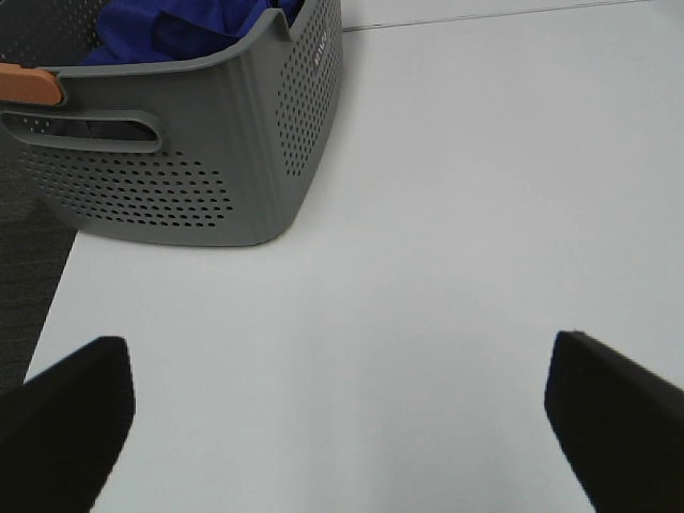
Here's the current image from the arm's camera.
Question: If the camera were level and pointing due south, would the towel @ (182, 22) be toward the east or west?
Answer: east

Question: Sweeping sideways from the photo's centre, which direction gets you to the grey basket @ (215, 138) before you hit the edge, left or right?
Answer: left

